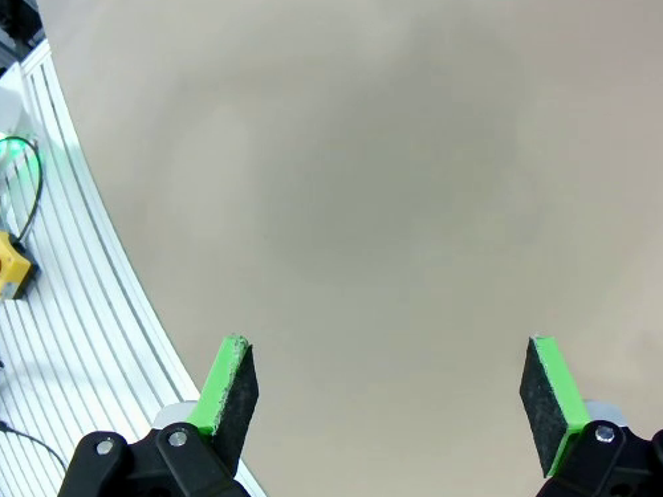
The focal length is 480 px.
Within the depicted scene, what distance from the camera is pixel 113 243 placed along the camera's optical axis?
624 mm

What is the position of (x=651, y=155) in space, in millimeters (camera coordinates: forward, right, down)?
(331, 265, -76)

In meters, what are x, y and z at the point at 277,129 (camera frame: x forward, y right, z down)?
(0.423, -0.049, -0.107)

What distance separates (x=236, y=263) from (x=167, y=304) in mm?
77

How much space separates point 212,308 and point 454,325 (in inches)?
7.92

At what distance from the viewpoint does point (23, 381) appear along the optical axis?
62.7 centimetres

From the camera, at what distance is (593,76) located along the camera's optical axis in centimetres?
35.8

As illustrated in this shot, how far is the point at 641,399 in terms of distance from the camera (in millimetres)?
298

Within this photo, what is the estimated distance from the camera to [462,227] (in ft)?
1.19

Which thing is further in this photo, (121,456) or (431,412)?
(431,412)

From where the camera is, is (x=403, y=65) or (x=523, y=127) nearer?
(x=523, y=127)

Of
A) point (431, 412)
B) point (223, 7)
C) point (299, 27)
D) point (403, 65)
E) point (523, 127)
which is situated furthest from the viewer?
point (223, 7)

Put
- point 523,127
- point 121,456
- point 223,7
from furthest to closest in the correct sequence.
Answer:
point 223,7, point 523,127, point 121,456

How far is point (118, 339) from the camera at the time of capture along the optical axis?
59.1cm

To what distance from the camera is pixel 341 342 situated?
36.9cm

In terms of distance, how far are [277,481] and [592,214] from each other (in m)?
0.33

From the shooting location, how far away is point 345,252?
383mm

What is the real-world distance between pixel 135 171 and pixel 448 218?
309 mm

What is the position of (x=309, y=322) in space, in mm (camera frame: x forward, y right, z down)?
(379, -18, 59)

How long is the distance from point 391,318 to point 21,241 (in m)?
0.65

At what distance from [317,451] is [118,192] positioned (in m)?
0.31

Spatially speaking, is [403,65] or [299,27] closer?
[403,65]

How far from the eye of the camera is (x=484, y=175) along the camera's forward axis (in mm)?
366
